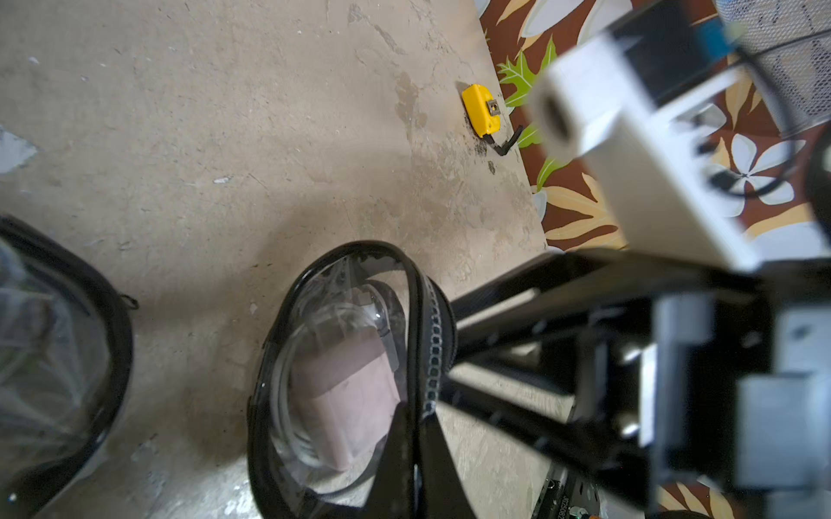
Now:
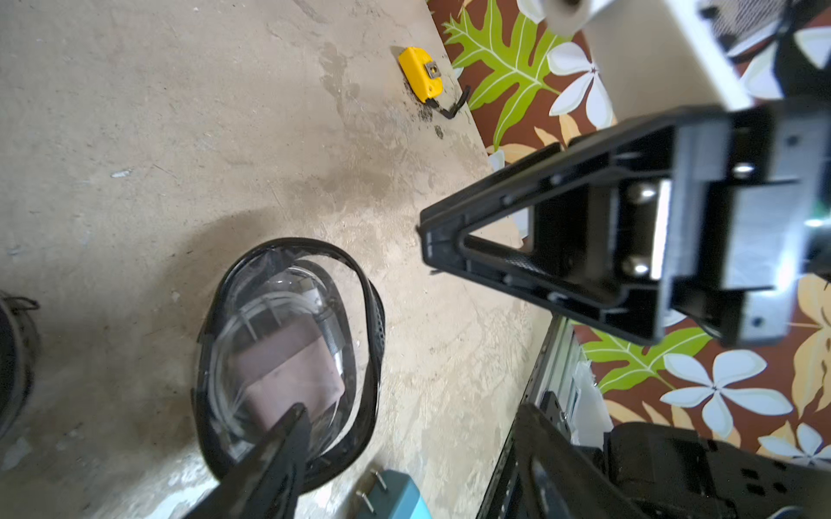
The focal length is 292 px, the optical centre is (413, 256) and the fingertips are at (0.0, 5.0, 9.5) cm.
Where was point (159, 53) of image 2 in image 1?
[266, 69]
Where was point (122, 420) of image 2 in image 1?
[192, 436]
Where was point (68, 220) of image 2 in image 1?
[172, 221]
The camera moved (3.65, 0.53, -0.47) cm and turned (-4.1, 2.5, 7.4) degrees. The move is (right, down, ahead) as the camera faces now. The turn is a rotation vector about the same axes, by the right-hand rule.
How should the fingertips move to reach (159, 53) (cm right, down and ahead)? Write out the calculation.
Same point in image 1: (266, 69)
Lens distortion: small
Without the rotation = (266, 69) rotated by (4.1, -2.5, -7.4) degrees = (216, 56)
Disparity in x = 216 − 159 = 57 px
Pixels from centre = 216 − 413 = -197 px
Depth = (focal length × move right − pixels from centre × move ahead) / disparity = (292 × 3.65 − (-197) × (-0.47)) / 57 = (1065.8 − 92.59) / 57 = 973.21 / 57 = 17.1 cm
Right of the camera ≈ -14.9 cm
Down from the camera ≈ -11.2 cm
From the fingertips = (right, down, depth) − fingertips = (-14.9, -11.2, 17.1) − (0.0, 5.0, 9.5) = (-14.9, -16.2, 7.6) cm
Would closing now pinch that exact spot? no
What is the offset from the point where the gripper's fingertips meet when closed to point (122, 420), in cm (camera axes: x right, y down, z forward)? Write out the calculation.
Same point in image 1: (192, 436)
Lens distortion: small
Without the rotation = (192, 436) rotated by (4.1, -2.5, -7.4) degrees = (206, 440)
Disparity in x = 206 − 122 = 84 px
Pixels from centre = 206 − 413 = -207 px
Depth = (focal length × move right − pixels from centre × move ahead) / disparity = (292 × 3.65 − (-207) × (-0.47)) / 84 = (1065.8 − 97.29) / 84 = 968.51 / 84 = 11.5 cm
Right of the camera ≈ -11.5 cm
Down from the camera ≈ 6.0 cm
From the fingertips = (right, down, depth) − fingertips = (-11.5, 6.0, 11.5) − (0.0, 5.0, 9.5) = (-11.5, 1.0, 2.0) cm
Would closing now pinch that exact spot? no
